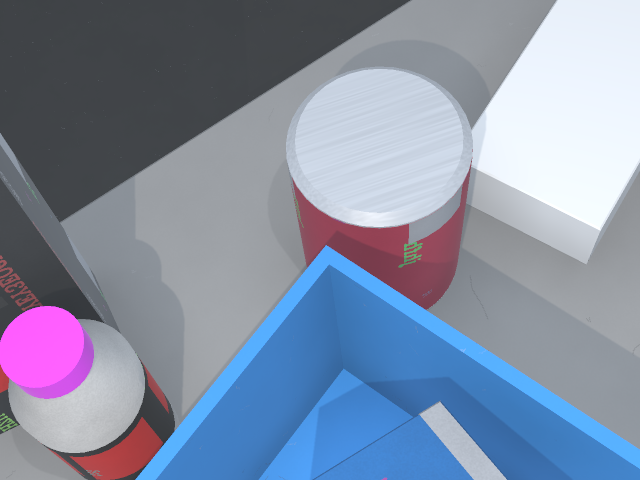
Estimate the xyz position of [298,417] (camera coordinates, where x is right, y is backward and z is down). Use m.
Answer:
(-0.010, -0.443, 0.079)

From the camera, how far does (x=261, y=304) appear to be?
484 mm

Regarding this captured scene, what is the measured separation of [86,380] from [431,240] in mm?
145

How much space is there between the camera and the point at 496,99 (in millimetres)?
481

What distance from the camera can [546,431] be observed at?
35.0 centimetres

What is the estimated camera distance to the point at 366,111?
0.398 metres

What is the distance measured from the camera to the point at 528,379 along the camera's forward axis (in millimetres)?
335

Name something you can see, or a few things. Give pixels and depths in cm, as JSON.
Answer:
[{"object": "can", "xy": [383, 177], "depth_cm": 38.4}]

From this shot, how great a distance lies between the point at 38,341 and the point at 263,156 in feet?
0.661

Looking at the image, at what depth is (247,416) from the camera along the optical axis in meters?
0.377

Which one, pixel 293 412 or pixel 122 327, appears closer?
pixel 293 412

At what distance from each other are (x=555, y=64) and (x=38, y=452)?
1.006ft

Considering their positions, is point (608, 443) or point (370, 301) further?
point (370, 301)

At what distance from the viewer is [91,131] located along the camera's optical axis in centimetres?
135.8

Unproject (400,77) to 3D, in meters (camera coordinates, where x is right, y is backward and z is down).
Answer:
(0.033, -0.404, -0.066)

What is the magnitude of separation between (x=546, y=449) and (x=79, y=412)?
0.559ft

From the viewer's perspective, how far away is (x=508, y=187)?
0.463m

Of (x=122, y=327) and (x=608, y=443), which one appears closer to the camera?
(x=608, y=443)
